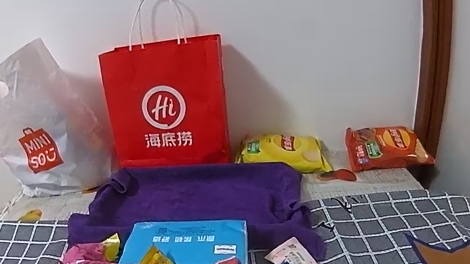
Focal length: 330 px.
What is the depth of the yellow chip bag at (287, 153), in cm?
67.6
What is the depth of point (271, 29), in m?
0.620
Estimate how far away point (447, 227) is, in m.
0.463
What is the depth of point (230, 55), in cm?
64.5
